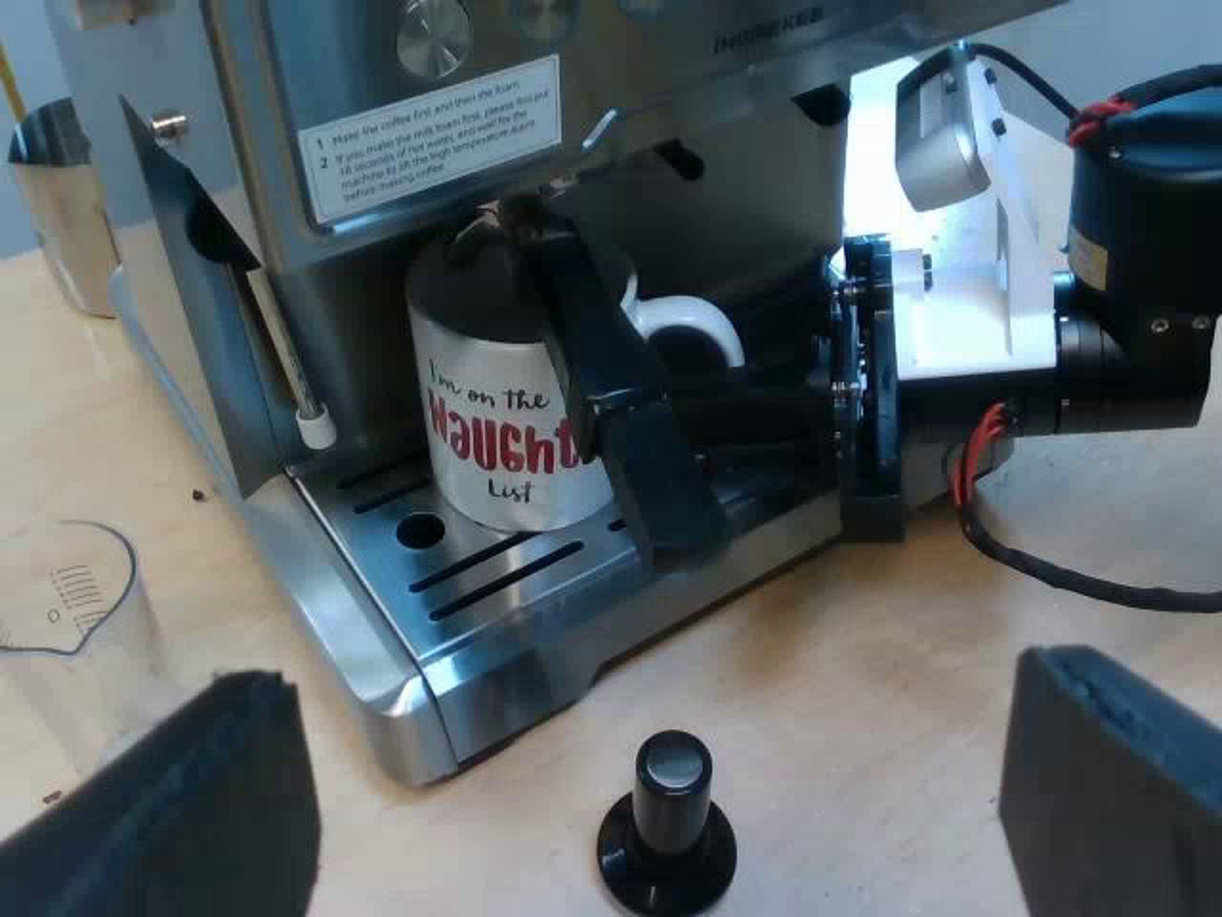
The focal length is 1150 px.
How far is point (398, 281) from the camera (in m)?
0.432
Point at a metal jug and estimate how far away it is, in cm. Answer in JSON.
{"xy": [58, 201], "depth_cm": 56.7}
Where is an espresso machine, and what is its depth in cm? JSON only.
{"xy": [363, 230], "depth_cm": 28.4}
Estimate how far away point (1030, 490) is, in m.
0.549
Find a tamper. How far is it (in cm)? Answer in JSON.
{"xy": [669, 822], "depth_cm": 37.5}
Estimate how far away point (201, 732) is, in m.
0.100
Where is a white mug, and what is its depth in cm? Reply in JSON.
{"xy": [501, 430], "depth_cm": 40.6}
